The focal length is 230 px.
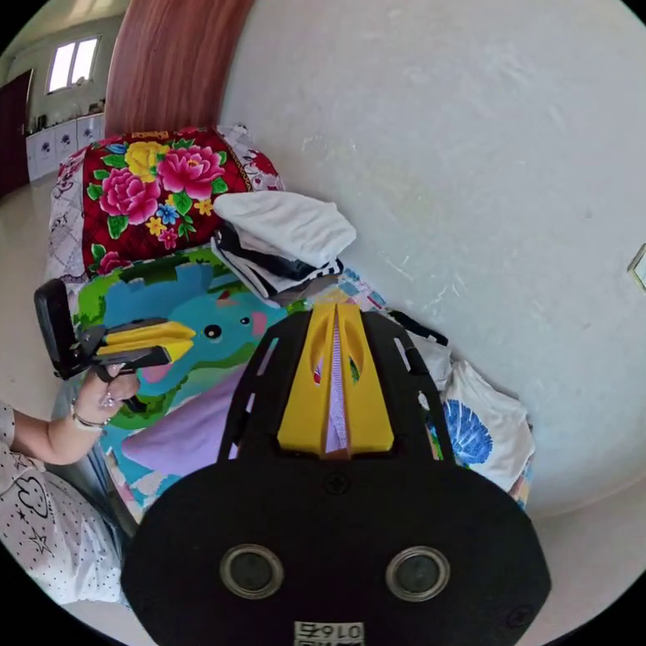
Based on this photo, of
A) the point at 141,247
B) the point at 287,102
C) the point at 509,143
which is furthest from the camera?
the point at 287,102

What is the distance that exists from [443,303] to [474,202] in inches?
14.84

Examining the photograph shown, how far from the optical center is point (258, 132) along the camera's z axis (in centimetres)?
98.2

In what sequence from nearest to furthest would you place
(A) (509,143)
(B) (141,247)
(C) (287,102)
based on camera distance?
(A) (509,143)
(B) (141,247)
(C) (287,102)

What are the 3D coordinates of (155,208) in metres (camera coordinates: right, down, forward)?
(-0.632, -0.405, 0.673)

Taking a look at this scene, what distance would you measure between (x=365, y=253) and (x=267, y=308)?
0.463 meters

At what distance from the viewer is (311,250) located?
634mm

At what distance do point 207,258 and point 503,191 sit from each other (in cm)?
104.5

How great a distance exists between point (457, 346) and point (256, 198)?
959 mm

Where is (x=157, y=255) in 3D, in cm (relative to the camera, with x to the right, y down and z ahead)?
(-61.4, -23.5, 71.6)

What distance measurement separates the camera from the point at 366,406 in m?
0.070

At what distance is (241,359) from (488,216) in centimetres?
83.9

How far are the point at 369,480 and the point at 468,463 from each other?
766 millimetres

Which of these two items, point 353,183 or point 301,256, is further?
point 353,183

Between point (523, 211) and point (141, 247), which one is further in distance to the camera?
point (141, 247)

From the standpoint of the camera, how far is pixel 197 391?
518mm

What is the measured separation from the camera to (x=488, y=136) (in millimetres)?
427

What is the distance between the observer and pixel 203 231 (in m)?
0.807

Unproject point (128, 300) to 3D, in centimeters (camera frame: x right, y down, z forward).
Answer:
(-62.2, -5.7, 59.8)

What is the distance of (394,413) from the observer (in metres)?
0.067

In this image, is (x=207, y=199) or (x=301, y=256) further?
(x=207, y=199)

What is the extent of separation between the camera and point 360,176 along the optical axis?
0.777 meters

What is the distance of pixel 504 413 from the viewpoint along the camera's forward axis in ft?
2.211
